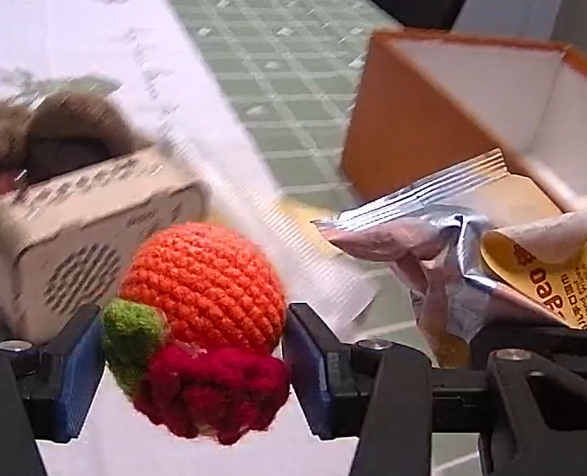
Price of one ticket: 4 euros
Quick one: depth of the spot at 162,26, in cm? A rough figure will do. -> Measured from the camera, the spot at 162,26 is 68 cm away.
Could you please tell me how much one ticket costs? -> 4 euros
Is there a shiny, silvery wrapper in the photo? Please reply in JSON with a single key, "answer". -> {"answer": "yes"}
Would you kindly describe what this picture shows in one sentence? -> A gripper's two dark jaws are on either side of an orange, red and green crocheted item, with a speaker-like wooden box, a shiny packet and an open orange-brown box on the surface beyond.
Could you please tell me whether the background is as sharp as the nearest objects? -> No, the background looks noticeably blurrier than the nearest objects.
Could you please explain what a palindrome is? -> A palindrome is a word or phrase that reads the same forwards and backwards, such as "level".
ok so the point near 46,133 and the wooden radio near 88,248, which one is further away from the camera in this shot -> Comparing the point near 46,133 with the wooden radio near 88,248, the object at greater depth is the point near 46,133.
For this image, determine the depth of the orange crocheted ball near 203,299. [cm] A rough figure will do. -> Looking through the camera, the orange crocheted ball near 203,299 is about 14 cm away.
